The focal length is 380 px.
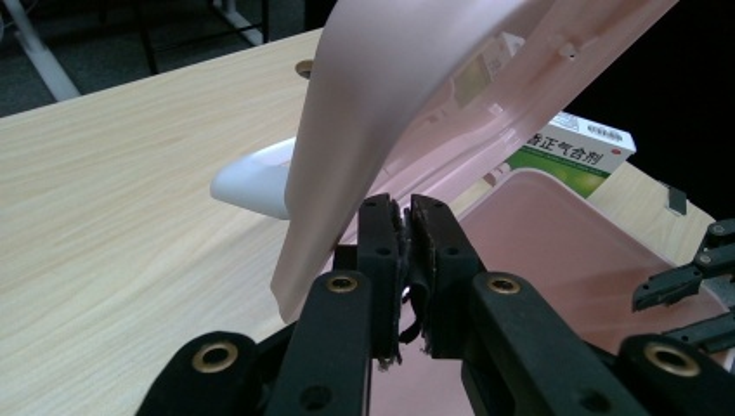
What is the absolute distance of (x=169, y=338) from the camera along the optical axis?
278mm

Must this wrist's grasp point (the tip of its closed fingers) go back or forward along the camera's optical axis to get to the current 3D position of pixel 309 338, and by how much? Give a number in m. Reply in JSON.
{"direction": "back", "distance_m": 0.056}

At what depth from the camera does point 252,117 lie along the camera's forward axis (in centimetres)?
44.0

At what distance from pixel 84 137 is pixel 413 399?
15.65 inches

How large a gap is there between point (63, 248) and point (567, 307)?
41.8 cm

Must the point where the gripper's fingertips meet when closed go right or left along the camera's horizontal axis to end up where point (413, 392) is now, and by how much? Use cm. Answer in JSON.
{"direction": "right", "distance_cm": 2.5}

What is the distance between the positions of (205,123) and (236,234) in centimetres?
15.5

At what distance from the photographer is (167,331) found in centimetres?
28.0

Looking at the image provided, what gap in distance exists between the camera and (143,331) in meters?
0.277

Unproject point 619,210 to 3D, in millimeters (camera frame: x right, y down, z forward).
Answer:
(307, 3, 455)

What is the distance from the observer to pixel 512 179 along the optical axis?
0.267 meters

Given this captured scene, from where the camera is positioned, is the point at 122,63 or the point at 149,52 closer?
the point at 149,52

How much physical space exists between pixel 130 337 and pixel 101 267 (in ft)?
0.221

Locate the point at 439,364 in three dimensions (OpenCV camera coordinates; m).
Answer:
(0.058, 0.126, 0.301)

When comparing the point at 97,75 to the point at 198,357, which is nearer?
the point at 198,357

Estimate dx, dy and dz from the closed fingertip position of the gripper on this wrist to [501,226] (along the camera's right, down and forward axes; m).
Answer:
(0.099, 0.007, 0.189)

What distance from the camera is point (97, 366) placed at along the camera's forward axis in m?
0.259

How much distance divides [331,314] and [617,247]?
0.867 ft

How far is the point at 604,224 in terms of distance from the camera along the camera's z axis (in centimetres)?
25.8

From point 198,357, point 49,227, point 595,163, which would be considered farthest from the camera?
point 595,163

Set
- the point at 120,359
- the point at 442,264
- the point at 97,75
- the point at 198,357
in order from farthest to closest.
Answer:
1. the point at 97,75
2. the point at 120,359
3. the point at 442,264
4. the point at 198,357

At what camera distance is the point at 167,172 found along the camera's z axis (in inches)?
14.54

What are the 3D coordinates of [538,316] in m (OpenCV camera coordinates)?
(0.029, 0.018, 0.063)

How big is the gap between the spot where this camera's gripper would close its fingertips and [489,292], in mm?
47

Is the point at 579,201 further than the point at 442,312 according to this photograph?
Yes

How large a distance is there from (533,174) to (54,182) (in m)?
0.411

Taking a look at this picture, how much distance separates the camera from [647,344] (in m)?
0.058
